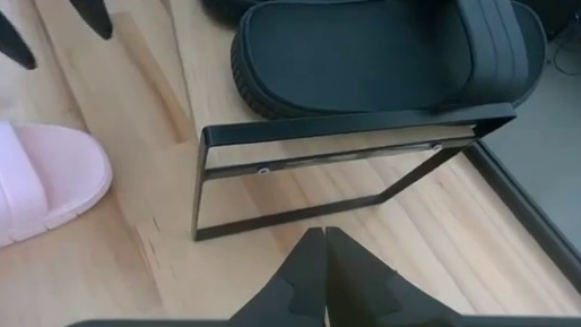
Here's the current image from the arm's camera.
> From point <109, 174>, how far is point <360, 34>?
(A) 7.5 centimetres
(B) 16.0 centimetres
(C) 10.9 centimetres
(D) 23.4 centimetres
D
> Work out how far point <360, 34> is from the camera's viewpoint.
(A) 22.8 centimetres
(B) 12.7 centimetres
A
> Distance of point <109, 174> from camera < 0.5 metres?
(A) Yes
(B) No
A
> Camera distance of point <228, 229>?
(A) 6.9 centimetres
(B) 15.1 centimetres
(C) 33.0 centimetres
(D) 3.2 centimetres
C
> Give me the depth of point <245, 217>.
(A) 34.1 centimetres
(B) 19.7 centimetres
A
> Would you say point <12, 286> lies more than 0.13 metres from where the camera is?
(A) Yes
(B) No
A
